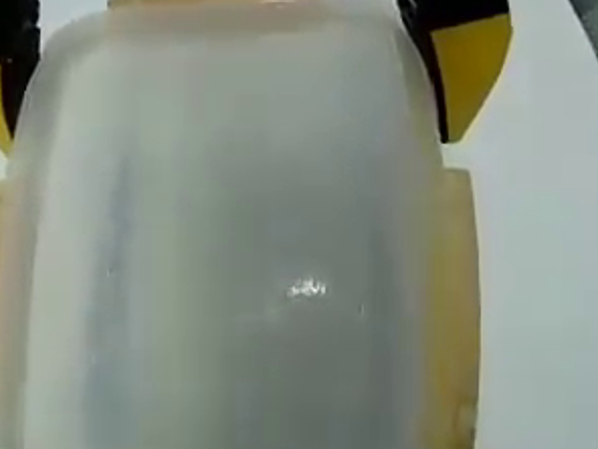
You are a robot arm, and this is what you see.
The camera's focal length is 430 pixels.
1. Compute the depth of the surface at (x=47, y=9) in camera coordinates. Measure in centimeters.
19.5 cm.
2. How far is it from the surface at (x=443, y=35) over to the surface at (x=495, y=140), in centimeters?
9.1 cm.
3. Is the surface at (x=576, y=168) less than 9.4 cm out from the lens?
No.
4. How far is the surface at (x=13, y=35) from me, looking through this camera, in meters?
0.082 m.
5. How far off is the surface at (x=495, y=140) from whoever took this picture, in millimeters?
171 mm.
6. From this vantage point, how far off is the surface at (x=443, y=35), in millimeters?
94 mm.
